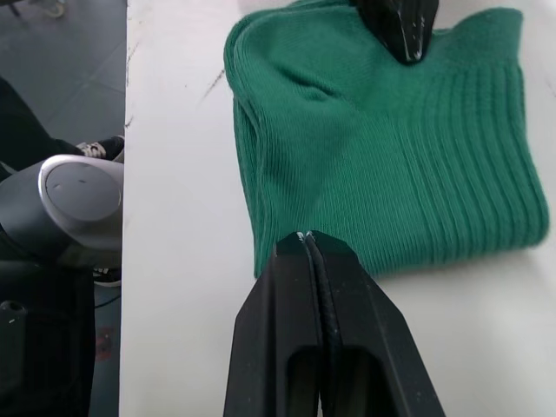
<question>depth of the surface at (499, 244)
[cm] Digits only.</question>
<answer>9.9</answer>
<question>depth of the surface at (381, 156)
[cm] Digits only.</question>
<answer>11.2</answer>
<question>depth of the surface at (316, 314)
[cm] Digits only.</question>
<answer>6.2</answer>
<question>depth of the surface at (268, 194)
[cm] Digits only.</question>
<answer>10.4</answer>
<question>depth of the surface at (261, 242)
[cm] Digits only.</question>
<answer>10.4</answer>
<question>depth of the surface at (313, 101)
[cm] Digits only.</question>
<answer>12.1</answer>
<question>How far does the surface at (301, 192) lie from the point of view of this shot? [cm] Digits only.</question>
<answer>10.7</answer>
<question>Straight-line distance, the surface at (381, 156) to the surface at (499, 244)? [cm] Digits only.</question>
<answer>4.3</answer>
